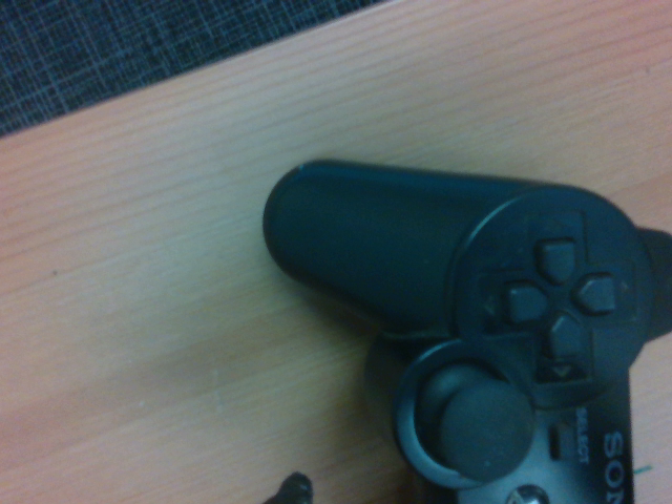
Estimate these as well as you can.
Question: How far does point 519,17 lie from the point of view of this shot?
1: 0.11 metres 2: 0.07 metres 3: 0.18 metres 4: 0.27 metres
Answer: 3: 0.18 metres

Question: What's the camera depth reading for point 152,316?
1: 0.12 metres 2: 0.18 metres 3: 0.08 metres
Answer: 2: 0.18 metres

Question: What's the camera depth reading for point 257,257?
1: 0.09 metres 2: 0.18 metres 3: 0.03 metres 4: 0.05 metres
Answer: 2: 0.18 metres

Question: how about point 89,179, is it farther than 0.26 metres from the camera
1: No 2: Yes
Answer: 1: No

